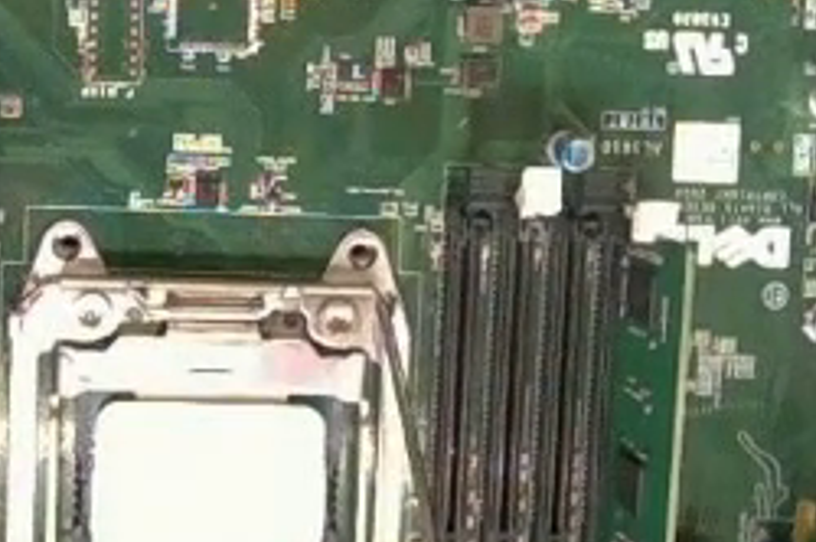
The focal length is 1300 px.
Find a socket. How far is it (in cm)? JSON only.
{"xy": [194, 315], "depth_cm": 24.5}
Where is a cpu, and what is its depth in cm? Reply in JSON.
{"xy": [207, 504], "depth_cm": 24.5}
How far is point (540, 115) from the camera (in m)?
0.25
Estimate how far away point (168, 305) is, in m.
0.24
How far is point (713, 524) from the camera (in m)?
0.26
